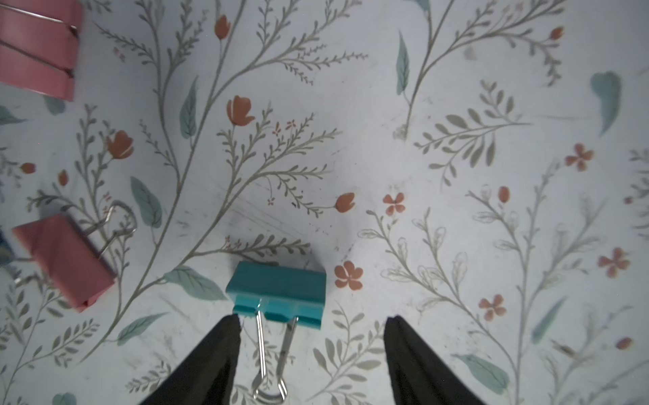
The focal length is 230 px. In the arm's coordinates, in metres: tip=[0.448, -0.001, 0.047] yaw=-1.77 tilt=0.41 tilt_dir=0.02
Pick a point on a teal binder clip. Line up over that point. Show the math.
Teal binder clip: at (277, 291)
Spot straight below the gripper: (319, 303)
Offset right in the image: about -0.022 m
Offset up in the image: about 0.005 m
Image right, in the arm's axes = (cos(yaw), sin(yaw)) = (cos(-1.77), sin(-1.77)) = (-0.198, -0.980)
Image up, in the arm's axes = (-sin(yaw), cos(yaw)) = (0.980, -0.198)
Move = offset right * image right + offset up * image up = -0.022 * (-0.198, -0.980) + 0.005 * (0.980, -0.198) = (0.009, 0.021) m
New position = tip + move = (0.448, -0.001) + (0.009, 0.021) = (0.457, 0.020) m
Distance to move = sqrt(0.009^2 + 0.021^2) = 0.023 m
Lined up before moving (within 0.02 m)? 0.023 >= 0.02, so no
